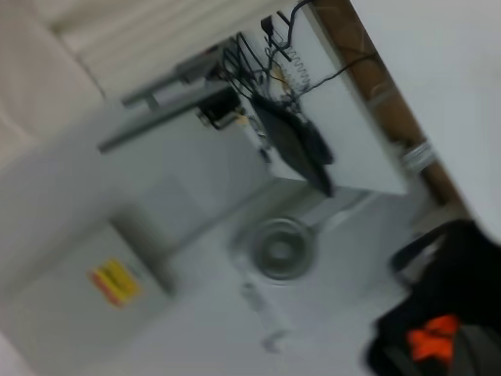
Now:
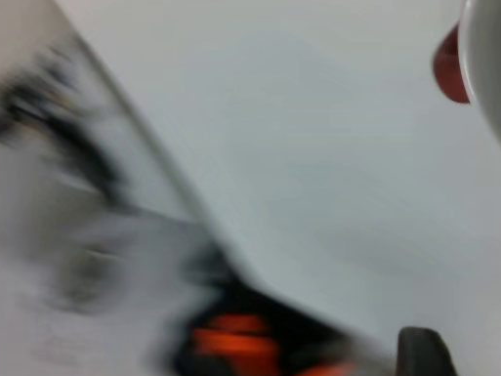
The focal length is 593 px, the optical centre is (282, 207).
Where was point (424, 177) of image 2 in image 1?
out of view
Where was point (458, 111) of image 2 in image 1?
out of view
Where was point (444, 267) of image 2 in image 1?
out of view
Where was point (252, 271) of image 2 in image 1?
[488, 222]
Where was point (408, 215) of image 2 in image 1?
out of view
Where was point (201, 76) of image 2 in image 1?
out of view
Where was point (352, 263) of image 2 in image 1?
out of view
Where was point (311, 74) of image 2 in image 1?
out of view
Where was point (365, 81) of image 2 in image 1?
out of view
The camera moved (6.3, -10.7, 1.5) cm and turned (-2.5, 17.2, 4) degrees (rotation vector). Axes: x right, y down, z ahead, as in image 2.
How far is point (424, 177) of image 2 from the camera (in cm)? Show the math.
In image 1: out of view, so can't triangulate
Depth ≈ 35.5 cm
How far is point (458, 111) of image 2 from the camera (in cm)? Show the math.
In image 1: out of view, so can't triangulate
Depth ≈ 29.9 cm
